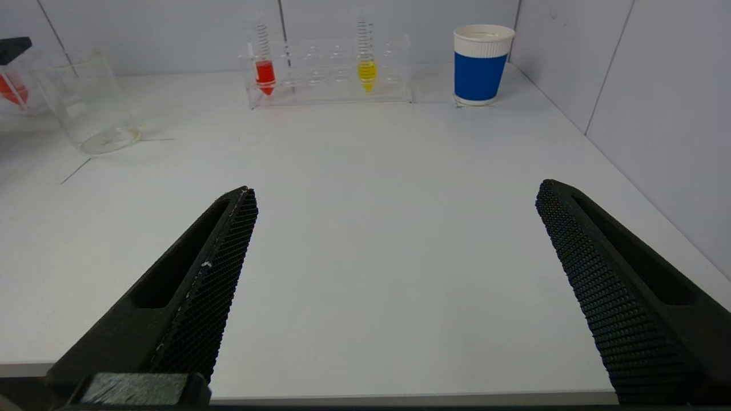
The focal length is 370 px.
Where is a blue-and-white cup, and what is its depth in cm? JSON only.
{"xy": [483, 40], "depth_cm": 45.4}
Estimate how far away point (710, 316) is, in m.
0.072
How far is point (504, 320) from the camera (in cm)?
24.7
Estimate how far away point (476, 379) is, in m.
0.216
